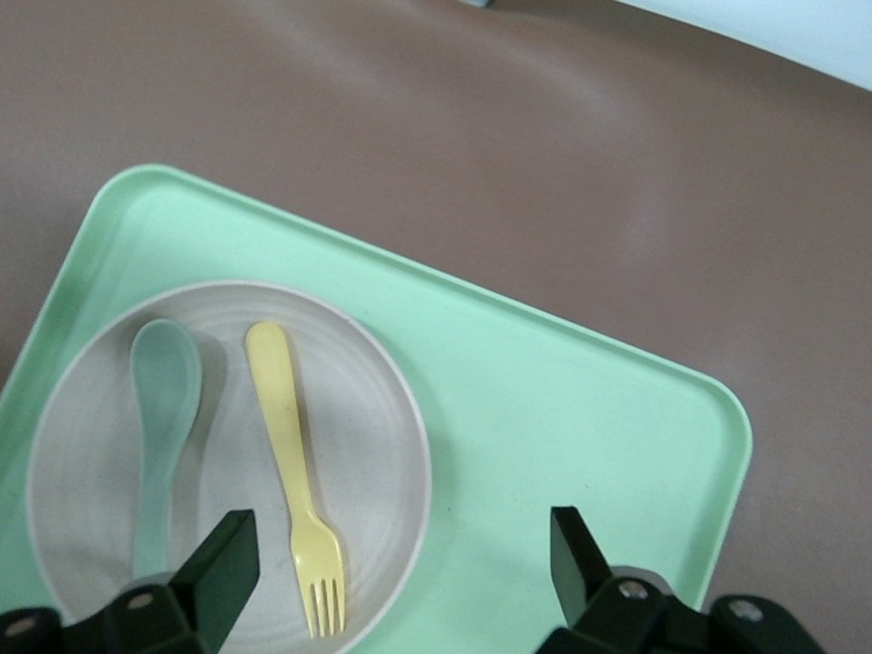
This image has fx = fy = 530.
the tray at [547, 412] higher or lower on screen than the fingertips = higher
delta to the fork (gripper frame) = left by 5.1 cm, down by 6.6 cm, forward by 9.7 cm
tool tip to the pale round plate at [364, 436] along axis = 11.7 cm
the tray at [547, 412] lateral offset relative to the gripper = right by 7.0 cm
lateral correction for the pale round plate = left
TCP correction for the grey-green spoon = left by 12.6 cm, up by 3.5 cm
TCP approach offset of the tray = 12.1 cm
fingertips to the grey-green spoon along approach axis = 10.6 cm
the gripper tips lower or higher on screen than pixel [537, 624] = higher
